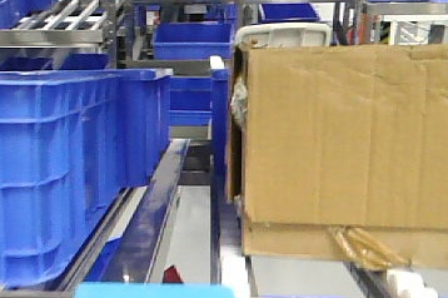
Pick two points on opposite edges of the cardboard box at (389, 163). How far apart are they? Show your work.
Physical span ≈ 17.5 cm
Edge pixels: (389, 46), (389, 249)
Apparent span = 249 - 46 = 203 px
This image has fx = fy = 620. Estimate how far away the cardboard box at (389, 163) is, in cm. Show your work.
Distance from the camera = focal length × physical span / apparent span = 620 × 17.5 / 203 = 53.4 cm
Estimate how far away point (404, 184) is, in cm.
53.8
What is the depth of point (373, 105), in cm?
52.7
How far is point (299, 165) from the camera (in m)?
0.549
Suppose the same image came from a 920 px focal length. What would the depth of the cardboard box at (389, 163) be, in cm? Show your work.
Distance from the camera = focal length × physical span / apparent span = 920 × 17.5 / 203 = 79.3 cm
